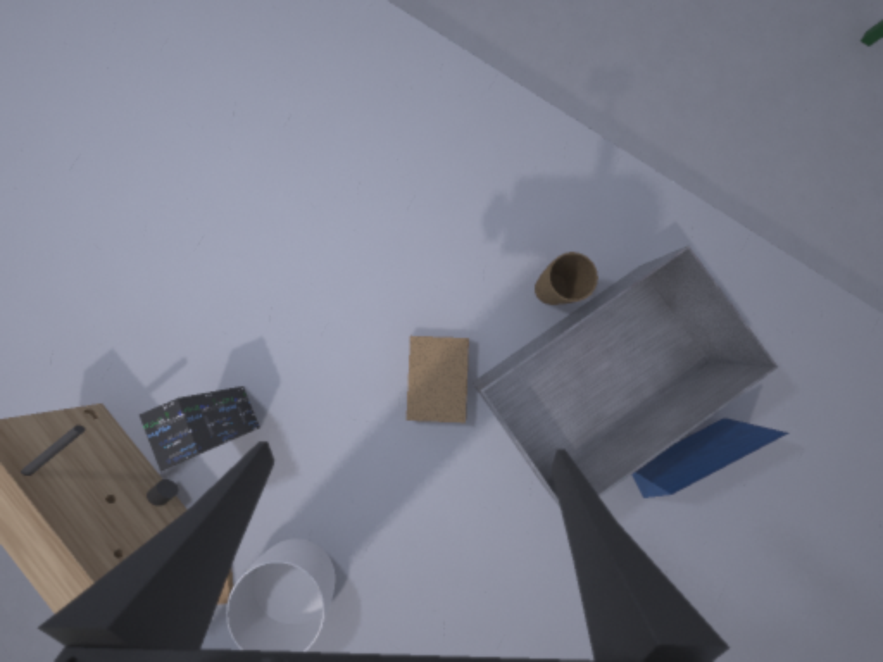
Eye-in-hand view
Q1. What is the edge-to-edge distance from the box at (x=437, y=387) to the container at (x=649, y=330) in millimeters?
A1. 7 millimeters.

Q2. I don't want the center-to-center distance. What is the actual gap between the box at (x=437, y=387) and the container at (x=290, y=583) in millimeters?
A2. 181 millimeters.

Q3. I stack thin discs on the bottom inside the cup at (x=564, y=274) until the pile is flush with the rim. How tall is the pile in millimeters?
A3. 64 millimeters.

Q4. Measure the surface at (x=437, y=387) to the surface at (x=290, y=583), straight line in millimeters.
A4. 288 millimeters.

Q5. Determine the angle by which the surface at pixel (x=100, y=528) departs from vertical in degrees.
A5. 0 degrees.

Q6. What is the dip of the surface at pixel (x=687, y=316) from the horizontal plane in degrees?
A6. 89 degrees.

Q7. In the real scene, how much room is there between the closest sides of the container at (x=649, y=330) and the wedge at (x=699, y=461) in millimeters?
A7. 43 millimeters.

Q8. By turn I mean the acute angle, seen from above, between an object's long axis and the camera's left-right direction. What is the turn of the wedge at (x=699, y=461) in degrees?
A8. 26 degrees.

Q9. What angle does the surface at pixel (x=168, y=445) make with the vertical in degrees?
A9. 90 degrees.

